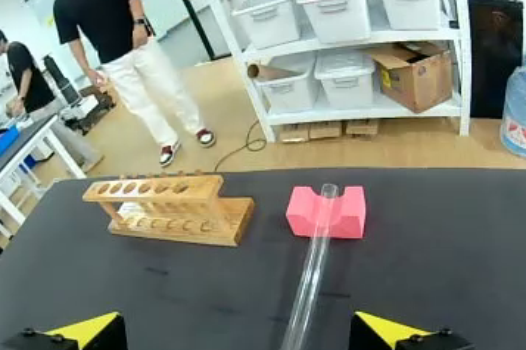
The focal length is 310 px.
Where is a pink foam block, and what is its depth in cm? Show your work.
Pixel: (348, 208)
Opposite edges: (286, 212), (364, 212)
Size in the image = 364 - 286 = 78 px
Actual size ≈ 8.2 cm
Depth = focal length · actual size / size in the image = 310 · 8.2 / 78 = 32.6 cm
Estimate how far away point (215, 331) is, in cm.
30.4
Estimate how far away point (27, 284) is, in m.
0.475
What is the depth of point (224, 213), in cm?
39.5
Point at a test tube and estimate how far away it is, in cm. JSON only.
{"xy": [302, 311], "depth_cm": 27.3}
